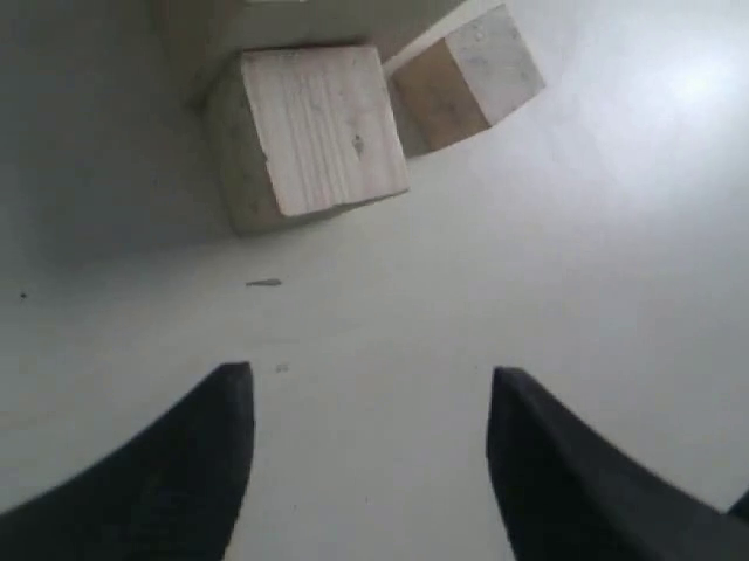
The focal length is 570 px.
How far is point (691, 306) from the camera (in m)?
0.343
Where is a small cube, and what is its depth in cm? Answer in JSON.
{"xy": [300, 123], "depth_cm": 17.8}
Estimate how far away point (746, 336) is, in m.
0.367
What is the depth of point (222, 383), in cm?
10.3
